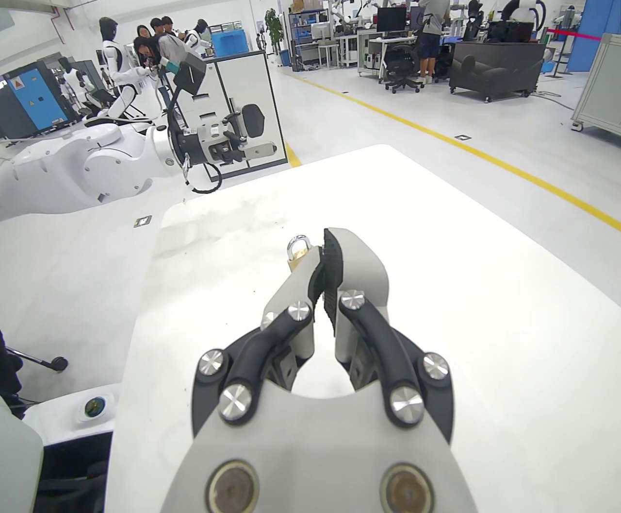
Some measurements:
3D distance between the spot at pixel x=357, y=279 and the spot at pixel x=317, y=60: 662 cm
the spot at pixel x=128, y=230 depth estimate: 187 cm
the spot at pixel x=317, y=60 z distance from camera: 517 cm
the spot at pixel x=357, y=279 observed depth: 10 cm
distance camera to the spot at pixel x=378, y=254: 36 cm
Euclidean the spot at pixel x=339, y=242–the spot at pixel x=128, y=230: 234 cm
